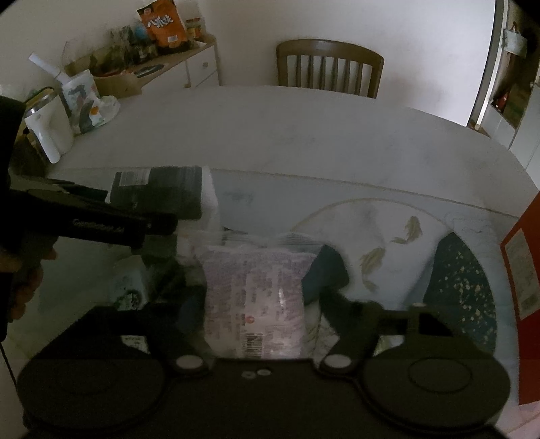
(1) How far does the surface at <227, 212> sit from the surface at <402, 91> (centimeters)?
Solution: 112.4
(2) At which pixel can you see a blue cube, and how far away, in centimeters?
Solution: not in the image
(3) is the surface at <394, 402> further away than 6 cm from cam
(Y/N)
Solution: N
